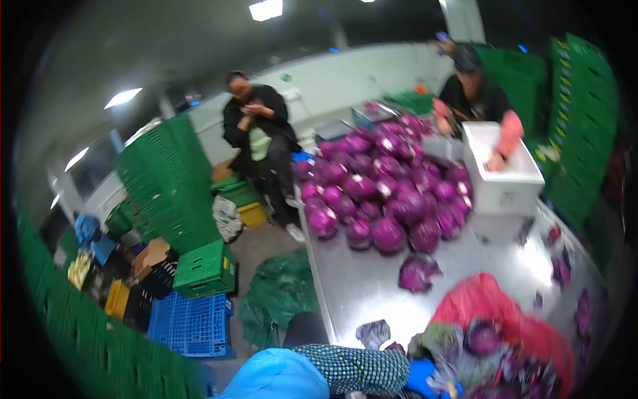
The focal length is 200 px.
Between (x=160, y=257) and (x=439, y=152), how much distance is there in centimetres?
237.8

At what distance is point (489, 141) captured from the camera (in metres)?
0.748

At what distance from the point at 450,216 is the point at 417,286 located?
280mm

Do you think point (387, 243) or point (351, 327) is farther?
point (387, 243)

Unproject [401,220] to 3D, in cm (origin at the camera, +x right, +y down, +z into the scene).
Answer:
(26.0, 8.0, 67.9)

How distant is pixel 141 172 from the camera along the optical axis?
109.7cm

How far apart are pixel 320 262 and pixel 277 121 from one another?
118.0cm

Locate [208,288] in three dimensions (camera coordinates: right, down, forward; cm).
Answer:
(-103.1, 79.2, 142.5)

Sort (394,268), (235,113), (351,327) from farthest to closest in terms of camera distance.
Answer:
1. (235,113)
2. (394,268)
3. (351,327)

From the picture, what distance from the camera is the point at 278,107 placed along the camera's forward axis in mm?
1485

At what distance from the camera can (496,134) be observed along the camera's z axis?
0.767m

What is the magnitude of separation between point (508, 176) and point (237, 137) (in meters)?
1.773

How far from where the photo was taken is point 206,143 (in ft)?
15.613

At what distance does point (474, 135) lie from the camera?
78.4 centimetres

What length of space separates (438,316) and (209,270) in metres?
1.637

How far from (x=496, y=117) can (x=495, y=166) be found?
0.402m

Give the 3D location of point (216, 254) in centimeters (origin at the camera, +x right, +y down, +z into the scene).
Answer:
(-98.6, 51.0, 158.5)

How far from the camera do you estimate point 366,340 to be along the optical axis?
1.571 ft

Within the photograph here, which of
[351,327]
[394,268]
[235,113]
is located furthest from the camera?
[235,113]

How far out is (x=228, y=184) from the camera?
2.041 metres

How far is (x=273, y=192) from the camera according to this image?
1.832 metres

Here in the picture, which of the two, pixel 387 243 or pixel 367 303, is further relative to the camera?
pixel 387 243

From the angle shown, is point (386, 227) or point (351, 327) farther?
point (386, 227)
